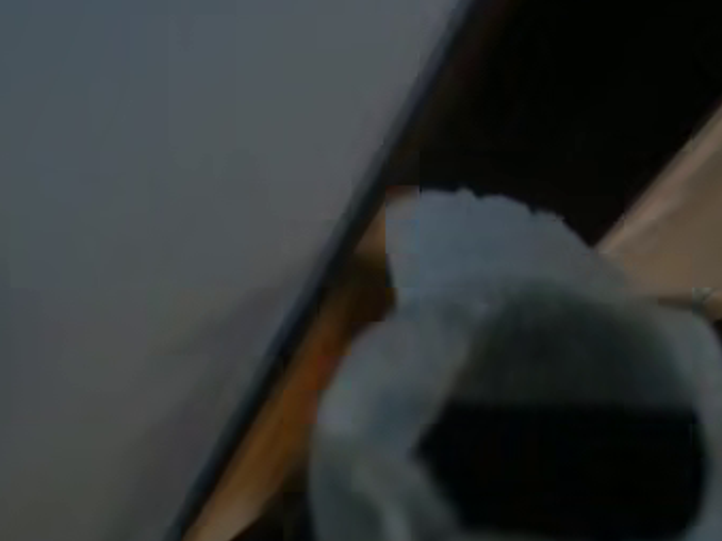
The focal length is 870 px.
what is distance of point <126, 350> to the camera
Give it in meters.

~0.386 meters.

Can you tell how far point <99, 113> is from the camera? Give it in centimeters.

~24.9 centimeters.

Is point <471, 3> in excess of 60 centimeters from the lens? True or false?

False.

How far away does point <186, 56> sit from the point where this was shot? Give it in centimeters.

~25.7 centimeters.

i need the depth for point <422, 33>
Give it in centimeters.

~35.1 centimeters.

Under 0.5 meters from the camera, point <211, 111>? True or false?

True.

